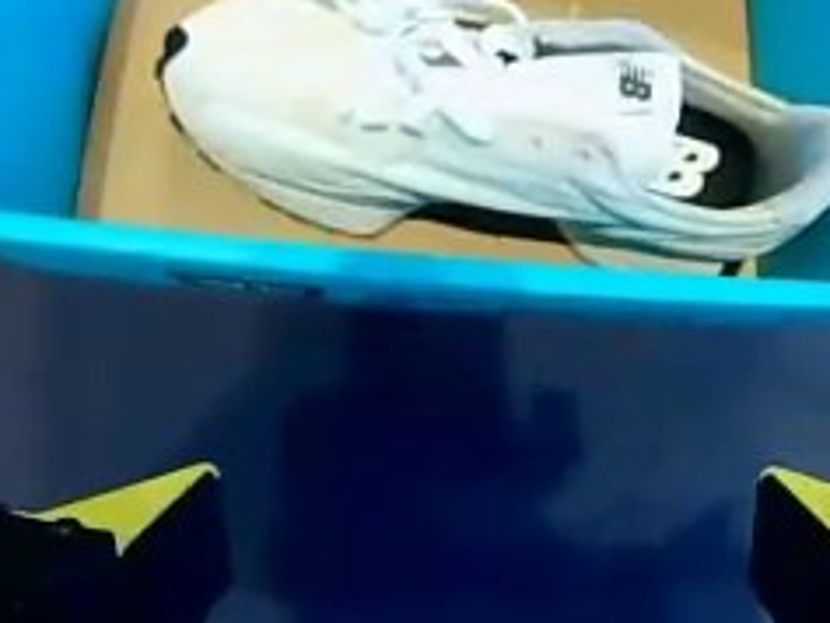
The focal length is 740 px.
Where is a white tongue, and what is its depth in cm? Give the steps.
Position in the image: (628, 96)
Edge pixels: (527, 117), (677, 117)
Span in the image = 677 − 527 = 150 px
Actual span ≈ 5.3 cm
Depth = focal length × actual span / span in the image = 740 × 5.3 / 150 = 26.1 cm
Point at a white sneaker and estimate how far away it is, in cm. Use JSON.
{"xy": [369, 96], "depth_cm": 27.1}
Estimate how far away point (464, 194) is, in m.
0.279
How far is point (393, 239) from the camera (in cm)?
34.8
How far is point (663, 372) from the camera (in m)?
0.370
